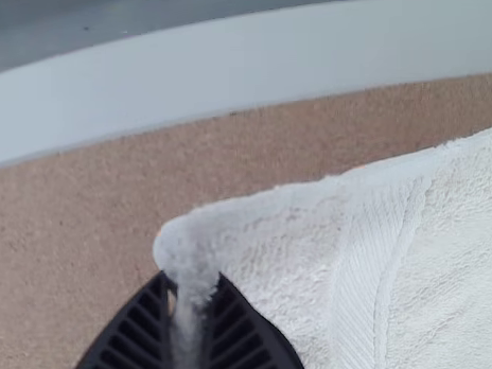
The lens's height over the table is 24.9 cm.
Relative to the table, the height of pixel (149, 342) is 14.9 cm.
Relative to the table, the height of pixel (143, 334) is 14.9 cm.
